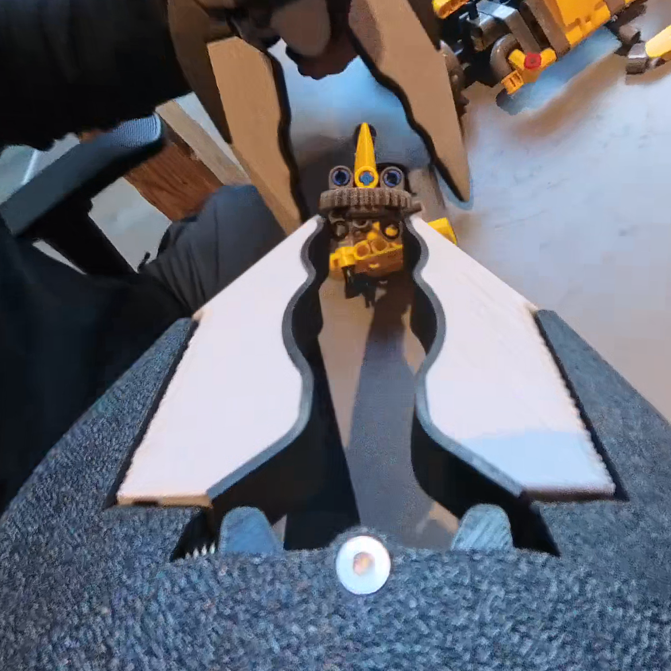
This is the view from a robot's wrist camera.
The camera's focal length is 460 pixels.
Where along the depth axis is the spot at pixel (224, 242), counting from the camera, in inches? Roughly 16.7 in
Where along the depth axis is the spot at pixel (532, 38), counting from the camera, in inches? Roughly 7.7 in
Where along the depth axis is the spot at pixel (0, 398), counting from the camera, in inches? Roughly 9.9 in
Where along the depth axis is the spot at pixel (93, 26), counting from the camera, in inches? Roughly 11.0 in
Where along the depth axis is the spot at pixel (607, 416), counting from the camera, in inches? Roughly 2.9 in
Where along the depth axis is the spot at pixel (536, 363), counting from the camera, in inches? Roughly 3.3 in
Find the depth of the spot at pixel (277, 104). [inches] Roughly 7.3 in
